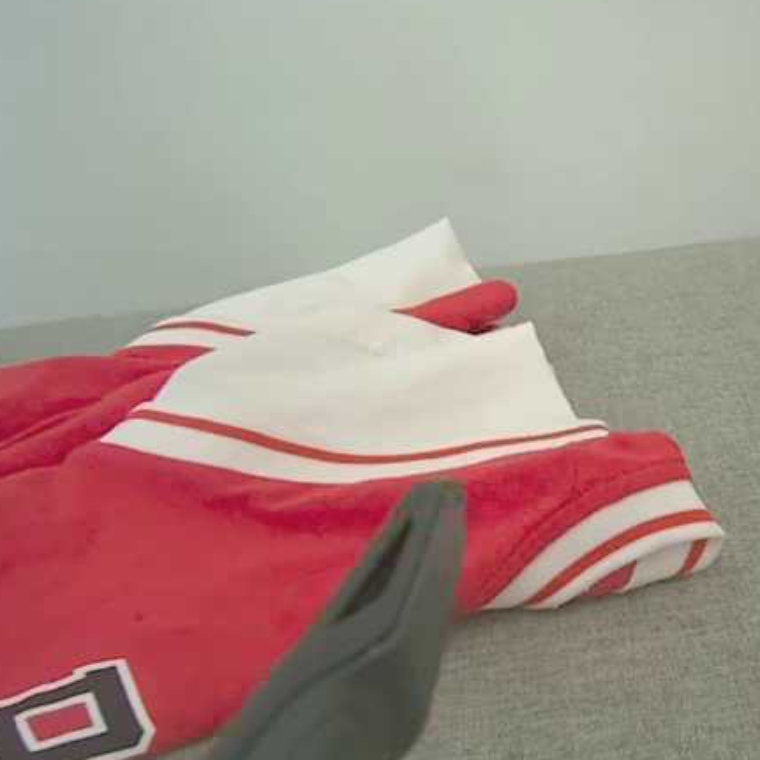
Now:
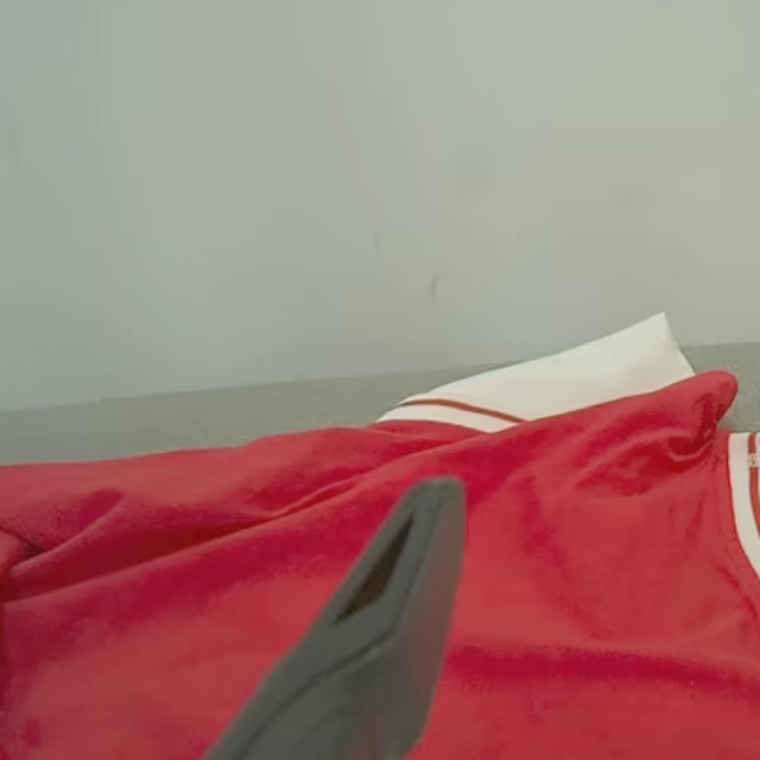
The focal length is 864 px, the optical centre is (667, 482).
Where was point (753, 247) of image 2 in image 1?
[573, 161]
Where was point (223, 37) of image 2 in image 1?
out of view
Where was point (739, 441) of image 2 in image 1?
[523, 351]
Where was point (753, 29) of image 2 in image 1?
out of view
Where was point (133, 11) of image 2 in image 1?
out of view
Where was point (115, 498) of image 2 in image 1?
out of view
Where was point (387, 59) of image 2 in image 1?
out of view
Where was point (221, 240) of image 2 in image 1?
out of view
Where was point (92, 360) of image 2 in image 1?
out of view
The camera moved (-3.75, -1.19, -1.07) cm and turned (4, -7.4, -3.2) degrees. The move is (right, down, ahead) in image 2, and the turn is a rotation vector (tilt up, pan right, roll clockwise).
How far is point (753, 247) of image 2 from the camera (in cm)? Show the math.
Match in image 1: (573, 161)
Lens distortion: small
With the camera's turn undone = (573, 161) rotated by (-4, 7.4, 3.2) degrees = (702, 228)
Disparity in x = 702 - 753 = -51 px
Pixels from centre = 702 - 667 = 35 px
Depth = (focal length * move right - pixels from centre * move ahead) / disparity = (864 * (-3.75) - 35 * (-1.07)) / (-51) = (-3240 - (-37.45)) / (-51) = -3202.55 / (-51) = 62.8 cm
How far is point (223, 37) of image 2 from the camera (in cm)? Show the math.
Match in image 1: out of view, so can't triangulate
Estimated depth ≈ 54.9 cm
